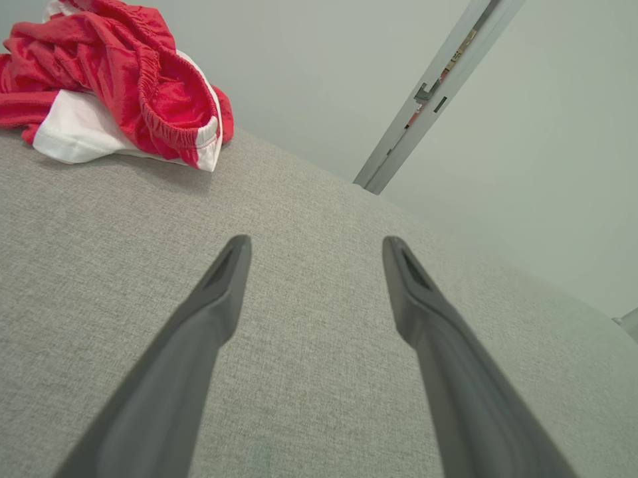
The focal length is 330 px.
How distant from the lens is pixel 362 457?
191mm

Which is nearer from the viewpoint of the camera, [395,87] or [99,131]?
[99,131]

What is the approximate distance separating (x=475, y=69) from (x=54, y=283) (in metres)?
0.73

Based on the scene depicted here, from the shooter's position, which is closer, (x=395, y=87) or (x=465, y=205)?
(x=395, y=87)

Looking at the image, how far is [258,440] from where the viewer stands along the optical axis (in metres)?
0.17

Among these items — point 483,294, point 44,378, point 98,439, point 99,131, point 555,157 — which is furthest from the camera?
point 555,157

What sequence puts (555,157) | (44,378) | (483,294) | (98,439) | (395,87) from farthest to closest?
(555,157), (395,87), (483,294), (44,378), (98,439)

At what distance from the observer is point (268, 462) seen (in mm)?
167

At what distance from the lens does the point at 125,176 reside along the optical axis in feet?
0.82

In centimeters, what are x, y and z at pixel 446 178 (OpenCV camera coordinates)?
(30.0, -14.2, 76.4)

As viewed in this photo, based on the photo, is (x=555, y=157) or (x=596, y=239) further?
(x=596, y=239)

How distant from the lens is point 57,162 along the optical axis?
22.8 centimetres

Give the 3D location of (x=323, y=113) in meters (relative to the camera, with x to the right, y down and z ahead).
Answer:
(0.012, -0.268, 0.678)

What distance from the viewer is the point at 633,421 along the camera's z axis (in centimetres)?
35.6

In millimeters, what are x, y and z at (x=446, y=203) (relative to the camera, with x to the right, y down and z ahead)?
(317, -89, 804)

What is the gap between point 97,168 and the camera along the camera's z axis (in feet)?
0.79

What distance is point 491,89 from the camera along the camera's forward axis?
640 millimetres

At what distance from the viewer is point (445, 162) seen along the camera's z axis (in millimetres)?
739

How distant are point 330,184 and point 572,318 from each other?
415 mm

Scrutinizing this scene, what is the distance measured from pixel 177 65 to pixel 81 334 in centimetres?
22.3

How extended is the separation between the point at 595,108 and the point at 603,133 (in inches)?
2.68

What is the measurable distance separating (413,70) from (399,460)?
64.4 centimetres

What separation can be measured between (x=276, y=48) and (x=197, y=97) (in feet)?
1.36
